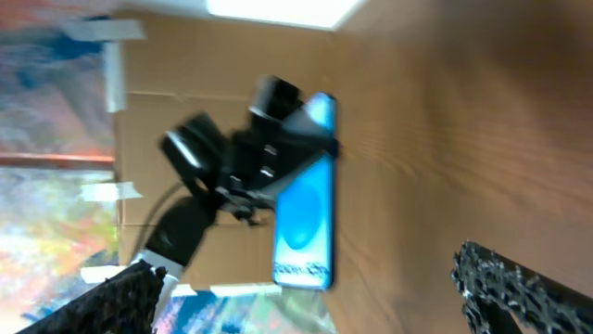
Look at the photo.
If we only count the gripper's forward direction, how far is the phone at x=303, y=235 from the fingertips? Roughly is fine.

12 centimetres forward.

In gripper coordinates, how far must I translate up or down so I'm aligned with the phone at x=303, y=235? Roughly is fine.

8 centimetres down.

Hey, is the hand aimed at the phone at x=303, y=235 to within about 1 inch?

no

